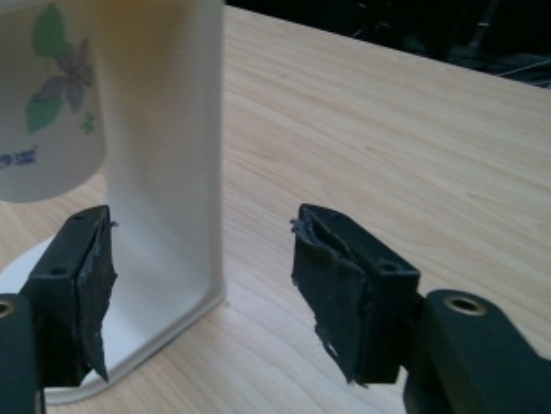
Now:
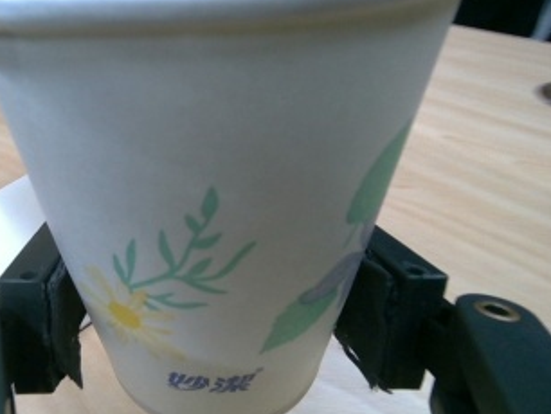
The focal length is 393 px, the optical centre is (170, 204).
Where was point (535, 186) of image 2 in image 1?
out of view
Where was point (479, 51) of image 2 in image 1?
[508, 102]
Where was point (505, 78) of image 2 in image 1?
[532, 133]
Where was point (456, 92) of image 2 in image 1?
[483, 146]
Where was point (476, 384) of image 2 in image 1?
on the gripper
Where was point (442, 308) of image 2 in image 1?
on the gripper
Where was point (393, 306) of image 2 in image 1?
on the gripper
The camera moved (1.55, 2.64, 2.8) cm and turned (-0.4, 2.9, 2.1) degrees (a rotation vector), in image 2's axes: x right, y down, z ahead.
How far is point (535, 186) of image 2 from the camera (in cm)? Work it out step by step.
In image 1: out of view, so can't triangulate
Estimated depth: about 20.8 cm
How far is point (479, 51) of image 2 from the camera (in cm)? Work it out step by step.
In image 1: (508, 102)
Lens distortion: small
Without the rotation = (508, 102) rotated by (0.4, -2.9, -2.1) degrees = (472, 92)
Disparity in y = 92 - 51 = 41 px
Pixels from centre = 92 - 204 = -112 px
Depth = (focal length * move down - pixels from centre * move ahead) / disparity = (393 * 2.64 - (-112) * 2.8) / 41 = (1037.52 - (-313.6)) / 41 = 1351.12 / 41 = 33.0 cm
